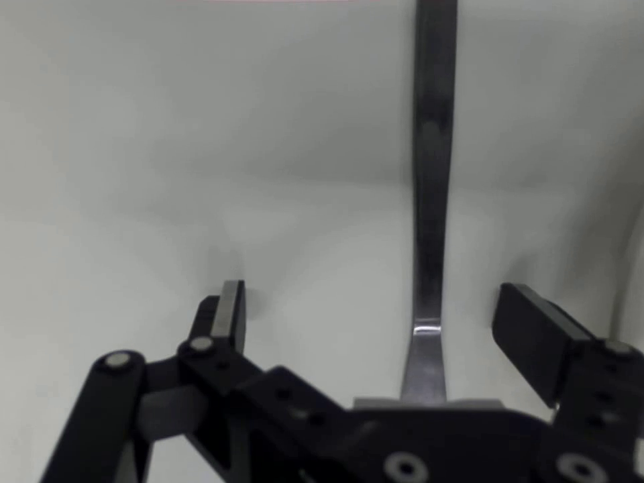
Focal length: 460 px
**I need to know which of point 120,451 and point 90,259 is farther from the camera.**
Point 90,259

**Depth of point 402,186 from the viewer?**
5.8 in

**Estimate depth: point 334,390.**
6.5 in

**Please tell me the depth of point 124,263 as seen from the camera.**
5.8 in

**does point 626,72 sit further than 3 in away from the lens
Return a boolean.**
True

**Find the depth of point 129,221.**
5.7 in

